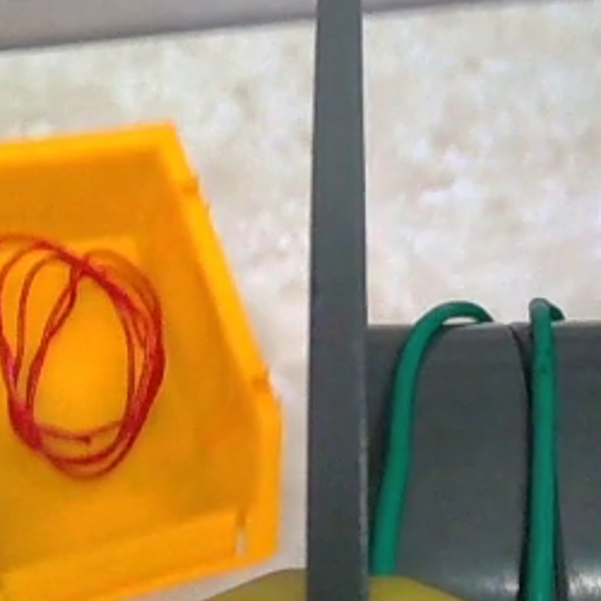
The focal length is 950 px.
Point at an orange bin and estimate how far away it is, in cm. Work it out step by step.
Pixel: (42, 544)
Edges: (43, 141), (133, 593)
Apparent span = sqrt((133 - 43)**2 + (593 - 141)**2) = 461 px
Actual span ~ 17.9 cm
Distance = focal length * actual span / apparent span = 950 * 17.9 / 461 = 36.9 cm
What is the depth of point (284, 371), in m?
0.451
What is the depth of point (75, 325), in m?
0.425
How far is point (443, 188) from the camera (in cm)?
53.6
